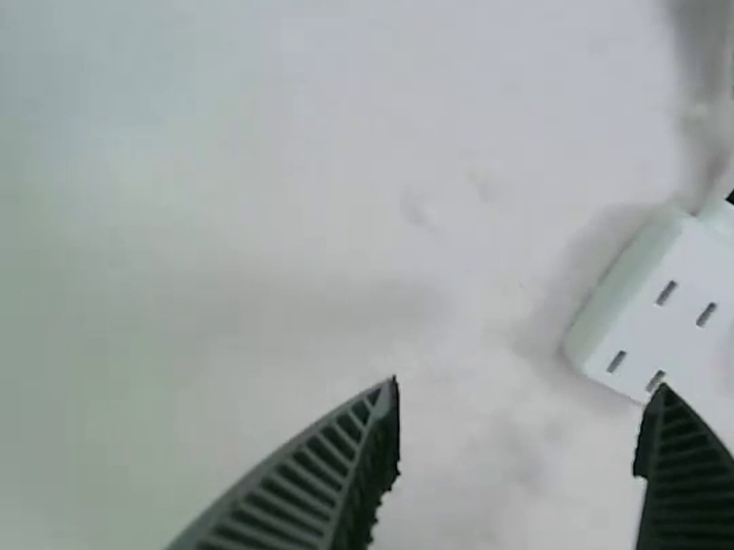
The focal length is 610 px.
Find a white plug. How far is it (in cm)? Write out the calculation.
Position in the image: (650, 325)
Opposite edges: (615, 389), (722, 202)
Span in the image = √((722 − 615)² + (389 − 202)²) = 215 px
True span ≈ 6.0 cm
Depth = focal length × true span ÷ span in the image = 610 × 6.0 ÷ 215 = 17.0 cm
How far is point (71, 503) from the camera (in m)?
0.21
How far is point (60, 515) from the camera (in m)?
0.21
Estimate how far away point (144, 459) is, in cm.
20.0
